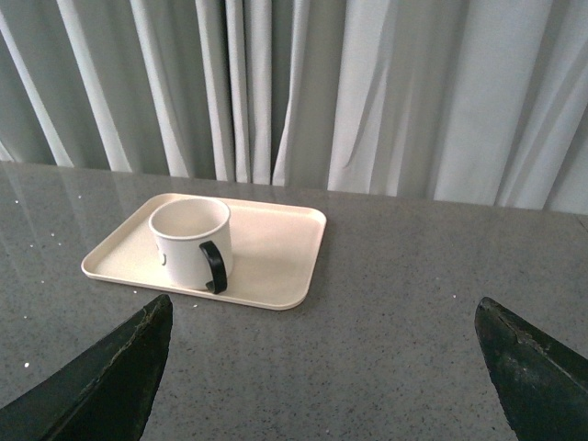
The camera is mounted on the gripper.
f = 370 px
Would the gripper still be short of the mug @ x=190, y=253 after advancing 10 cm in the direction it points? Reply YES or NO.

YES

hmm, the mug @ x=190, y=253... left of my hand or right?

left

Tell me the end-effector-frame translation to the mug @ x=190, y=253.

left 12.6 cm; down 16.5 cm; forward 26.5 cm

